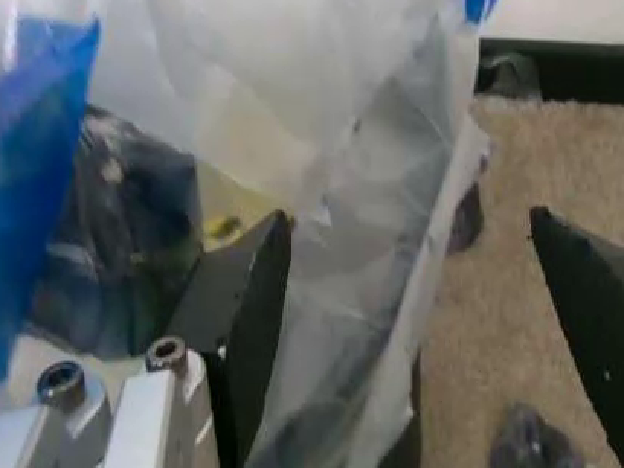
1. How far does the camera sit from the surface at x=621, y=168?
That's 42.1 centimeters.
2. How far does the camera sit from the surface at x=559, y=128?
That's 45.5 centimeters.
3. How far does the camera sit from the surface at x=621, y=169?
That's 42.0 centimeters.
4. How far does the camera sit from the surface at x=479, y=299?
That's 40.4 centimeters.
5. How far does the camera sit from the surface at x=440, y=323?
That's 40.3 centimeters.
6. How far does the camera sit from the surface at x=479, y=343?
That's 38.8 centimeters.
